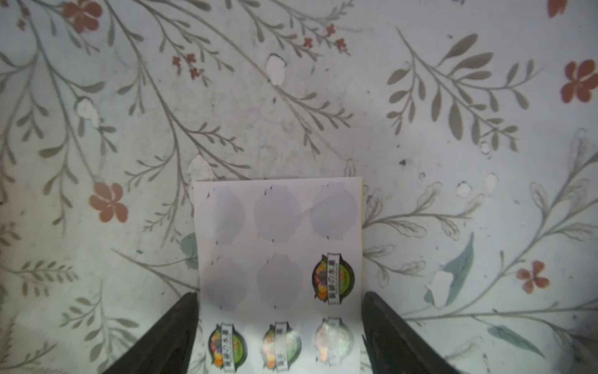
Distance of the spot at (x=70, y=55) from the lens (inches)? 3.5
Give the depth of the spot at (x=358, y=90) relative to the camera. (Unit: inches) 3.4
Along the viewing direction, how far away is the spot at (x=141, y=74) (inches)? 3.5
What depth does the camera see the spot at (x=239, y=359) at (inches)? 3.9
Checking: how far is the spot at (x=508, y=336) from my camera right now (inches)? 3.6
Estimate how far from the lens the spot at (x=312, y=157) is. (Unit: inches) 3.5
